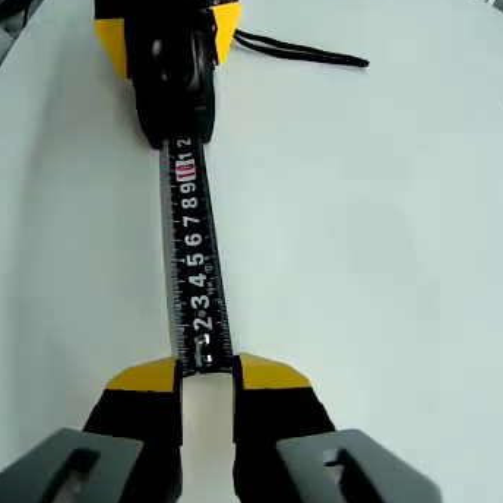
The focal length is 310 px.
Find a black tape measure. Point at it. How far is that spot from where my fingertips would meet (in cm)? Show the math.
Where the fingertips would meet: at (220, 355), depth ≈ 12.5 cm
Black tape measure: at (201, 320), depth ≈ 12.7 cm
Ahead = object depth − fingertip depth = 12.7 − 12.5 = 0.2 cm
Right of the fingertips ≈ -0.9 cm
Down from the fingertips ≈ -1.6 cm
Straight-line distance = √(ahead² + right² + down²) = √(0.2² + (-0.9)² + (-1.6)²) = 1.8 cm
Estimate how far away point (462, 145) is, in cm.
18.6
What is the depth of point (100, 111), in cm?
20.0
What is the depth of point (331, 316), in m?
0.138
